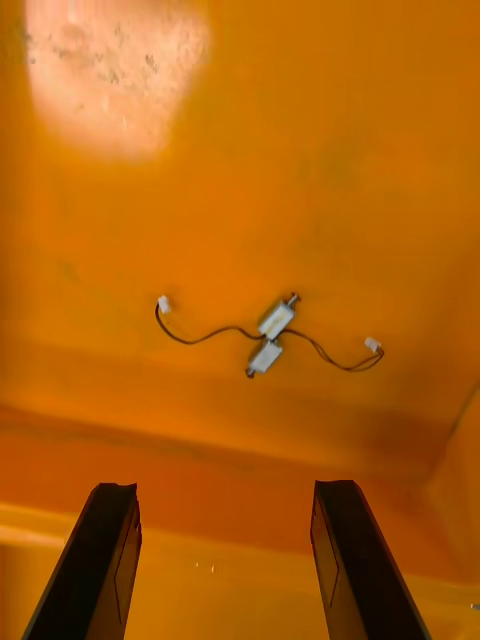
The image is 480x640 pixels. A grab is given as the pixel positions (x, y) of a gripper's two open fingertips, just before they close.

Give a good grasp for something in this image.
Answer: [[237, 326], [301, 345]]

